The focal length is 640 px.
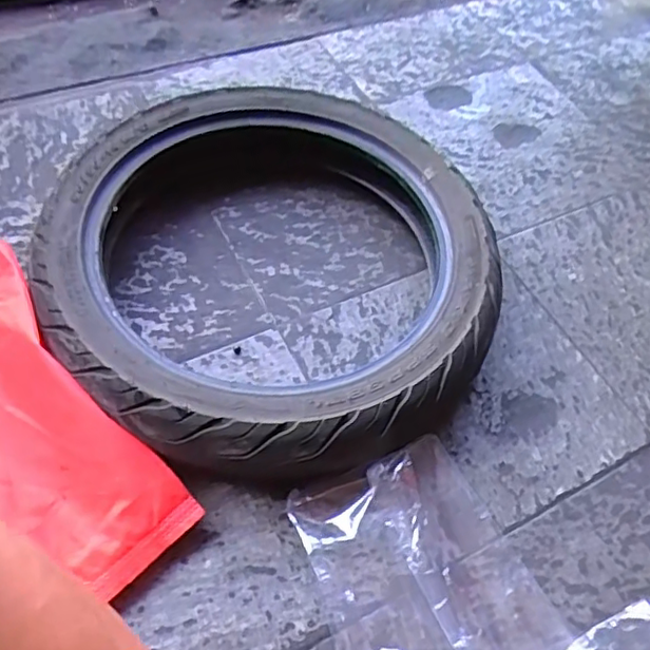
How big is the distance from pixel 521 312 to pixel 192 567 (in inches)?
17.03

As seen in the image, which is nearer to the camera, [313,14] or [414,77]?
[414,77]

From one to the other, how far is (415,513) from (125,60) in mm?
725

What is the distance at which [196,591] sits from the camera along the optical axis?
53.3 centimetres

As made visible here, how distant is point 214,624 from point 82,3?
2.643ft

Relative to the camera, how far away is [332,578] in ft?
1.801

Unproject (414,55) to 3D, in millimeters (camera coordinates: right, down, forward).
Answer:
(127, -385, 909)

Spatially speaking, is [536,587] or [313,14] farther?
[313,14]

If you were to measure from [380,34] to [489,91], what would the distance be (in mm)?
181

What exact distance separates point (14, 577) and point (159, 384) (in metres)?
0.266

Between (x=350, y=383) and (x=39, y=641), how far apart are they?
32.9cm

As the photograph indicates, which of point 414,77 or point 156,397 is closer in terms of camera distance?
point 156,397

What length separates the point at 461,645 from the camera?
1.721ft

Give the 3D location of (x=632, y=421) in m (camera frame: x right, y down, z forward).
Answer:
(0.315, 0.099, 0.651)

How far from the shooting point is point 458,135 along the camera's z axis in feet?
2.738

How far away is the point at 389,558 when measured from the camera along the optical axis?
1.839 feet

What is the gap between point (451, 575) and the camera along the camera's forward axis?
1.823 feet

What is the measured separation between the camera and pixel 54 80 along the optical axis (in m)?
0.861

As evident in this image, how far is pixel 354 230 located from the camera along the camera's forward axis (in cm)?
74.9

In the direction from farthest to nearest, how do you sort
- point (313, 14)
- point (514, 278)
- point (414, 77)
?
point (313, 14) → point (414, 77) → point (514, 278)

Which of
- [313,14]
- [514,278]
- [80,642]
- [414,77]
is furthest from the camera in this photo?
[313,14]

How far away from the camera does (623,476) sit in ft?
2.039

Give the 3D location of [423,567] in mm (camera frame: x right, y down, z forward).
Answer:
(87, 213, 559)
